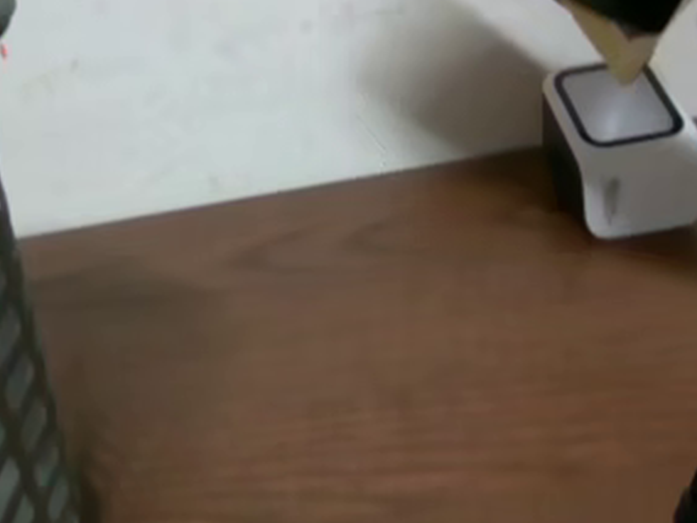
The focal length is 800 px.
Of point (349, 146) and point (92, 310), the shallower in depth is point (92, 310).
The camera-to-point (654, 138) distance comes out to 55.2 cm.
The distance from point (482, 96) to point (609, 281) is 21.1 cm.
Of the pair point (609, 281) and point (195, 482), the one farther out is point (609, 281).
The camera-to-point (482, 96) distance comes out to 67.5 cm.
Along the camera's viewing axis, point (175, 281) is 60.4 cm out.
